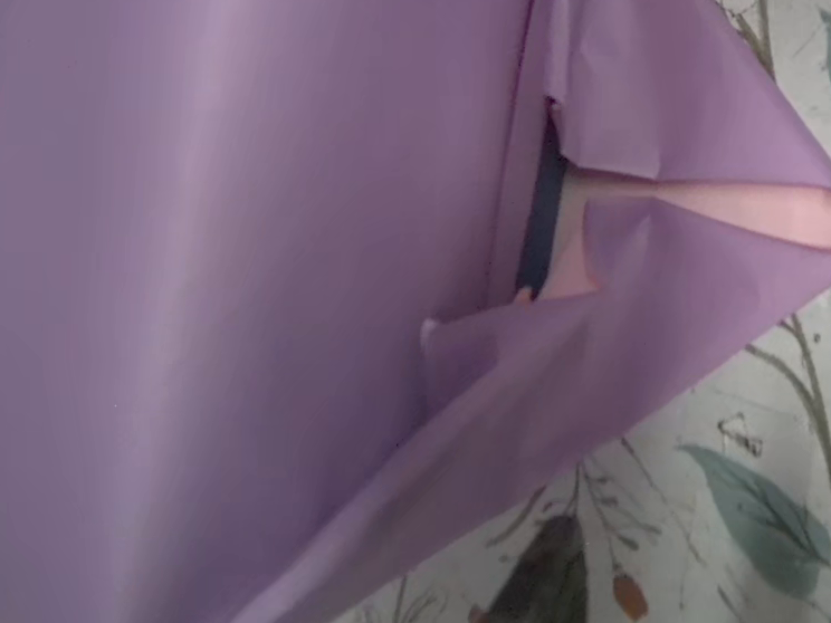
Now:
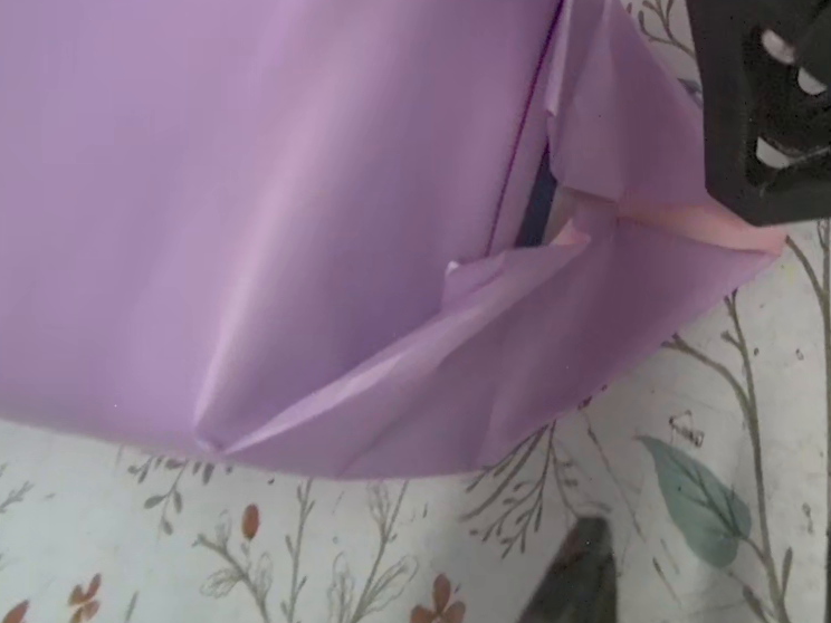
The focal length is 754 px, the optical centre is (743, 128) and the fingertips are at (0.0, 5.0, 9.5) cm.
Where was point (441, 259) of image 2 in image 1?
[416, 321]
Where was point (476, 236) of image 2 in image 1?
[463, 276]
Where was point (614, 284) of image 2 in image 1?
[652, 296]
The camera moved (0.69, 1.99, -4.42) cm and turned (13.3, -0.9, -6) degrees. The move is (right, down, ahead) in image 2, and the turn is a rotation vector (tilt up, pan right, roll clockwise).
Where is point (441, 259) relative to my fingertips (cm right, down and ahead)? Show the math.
Match in image 1: (416, 321)
Lens distortion: small
Without the rotation = (416, 321) rotated by (-13.3, 0.9, 6) degrees = (373, 481)
Shift in y = 481 − 259 = 222 px
Pixels from centre = 481 − 128 = 353 px
Depth = (focal length × move down − pixels from centre × move ahead) ÷ shift = (754 × 1.99 − 353 × (-4.42)) ÷ 222 = (1500.46 − (-1560.26)) ÷ 222 = 3060.72 ÷ 222 = 13.8 cm
Right of the camera = (x − centre x) × depth ÷ focal length = (441 − 743) × 13.8 ÷ 754 = -5.5 cm
Down from the camera = (y − centre y) × depth ÷ focal length = (259 − 128) × 13.8 ÷ 754 = 2.4 cm
From the fingertips = (right, down, depth) − fingertips = (-5.5, 2.4, 13.8) − (0.0, 5.0, 9.5) = (-5.5, -2.6, 4.3) cm
Is that point where the fingertips would close? no
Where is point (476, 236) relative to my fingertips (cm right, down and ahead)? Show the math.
Match in image 1: (463, 276)
Lens distortion: small
Without the rotation = (463, 276) rotated by (-13.3, 0.9, 6) degrees = (432, 435)
Shift in y = 435 − 236 = 199 px
Pixels from centre = 435 − 128 = 307 px
Depth = (focal length × move down − pixels from centre × move ahead) ÷ shift = (754 × 1.99 − 307 × (-4.42)) ÷ 199 = (1500.46 − (-1356.94)) ÷ 199 = 2857.4 ÷ 199 = 14.4 cm
Right of the camera ≈ -5.1 cm
Down from the camera ≈ 1.9 cm
From the fingertips = (right, down, depth) − fingertips = (-5.1, 1.9, 14.4) − (0.0, 5.0, 9.5) = (-5.1, -3.1, 4.9) cm
Is that point where the fingertips would close? no
